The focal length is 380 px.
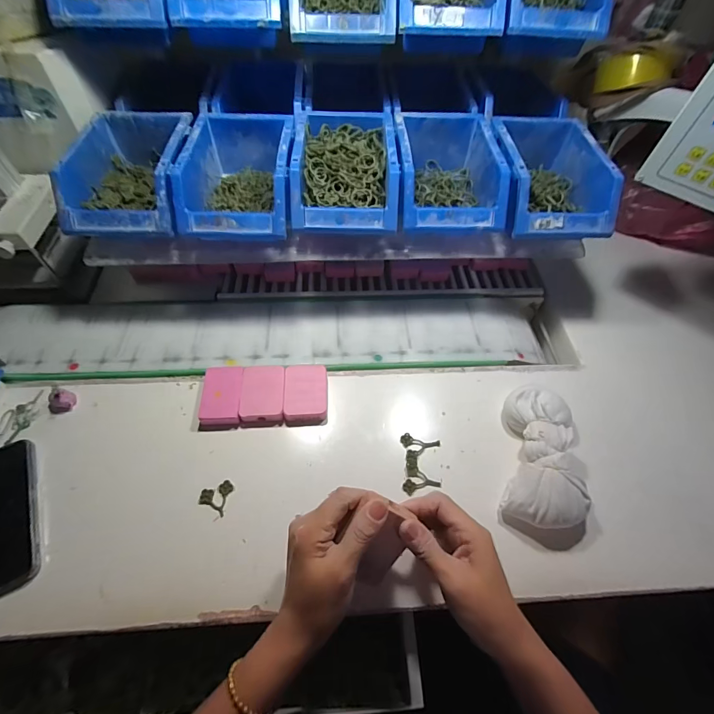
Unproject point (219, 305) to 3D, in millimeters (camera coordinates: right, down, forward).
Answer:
(-200, -75, 547)

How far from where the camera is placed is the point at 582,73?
0.631 meters

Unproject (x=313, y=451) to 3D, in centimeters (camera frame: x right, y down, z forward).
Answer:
(-4.9, 10.8, 42.6)

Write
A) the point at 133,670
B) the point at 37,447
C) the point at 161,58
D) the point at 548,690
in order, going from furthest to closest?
1. the point at 161,58
2. the point at 37,447
3. the point at 133,670
4. the point at 548,690

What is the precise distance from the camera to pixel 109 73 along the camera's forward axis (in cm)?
53.9

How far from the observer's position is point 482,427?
45.4 centimetres

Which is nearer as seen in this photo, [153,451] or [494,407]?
[153,451]

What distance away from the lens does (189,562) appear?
1.192 ft

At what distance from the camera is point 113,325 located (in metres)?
0.507

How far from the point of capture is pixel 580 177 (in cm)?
49.5

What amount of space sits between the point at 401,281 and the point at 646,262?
408 mm

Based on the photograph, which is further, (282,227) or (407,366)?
(407,366)

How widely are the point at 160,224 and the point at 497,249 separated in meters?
0.403

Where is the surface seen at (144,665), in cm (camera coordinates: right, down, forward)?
(-21.4, 31.1, 37.8)

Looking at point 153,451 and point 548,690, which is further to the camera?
point 153,451

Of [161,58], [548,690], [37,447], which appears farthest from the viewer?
[161,58]

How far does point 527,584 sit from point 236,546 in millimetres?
289

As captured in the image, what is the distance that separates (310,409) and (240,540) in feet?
0.498

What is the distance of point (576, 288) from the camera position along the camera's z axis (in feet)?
1.950

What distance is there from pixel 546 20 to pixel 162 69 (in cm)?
54.9

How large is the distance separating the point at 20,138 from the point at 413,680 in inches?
31.45

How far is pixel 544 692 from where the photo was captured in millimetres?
272

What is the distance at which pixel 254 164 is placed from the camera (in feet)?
1.750
